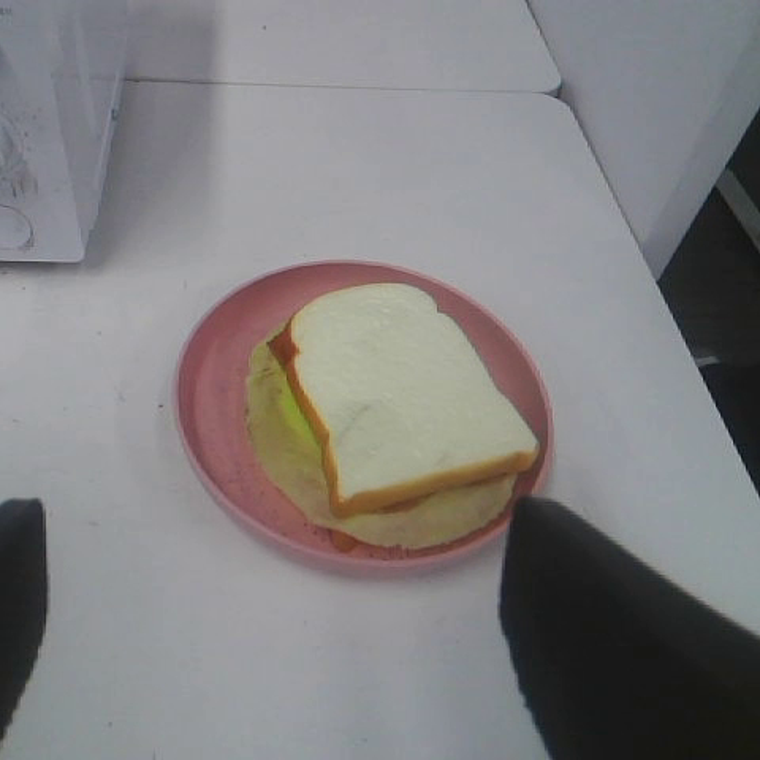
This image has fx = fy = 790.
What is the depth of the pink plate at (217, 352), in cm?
43.5
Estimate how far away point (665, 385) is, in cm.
50.1
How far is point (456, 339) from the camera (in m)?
0.44
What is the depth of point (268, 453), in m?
0.43
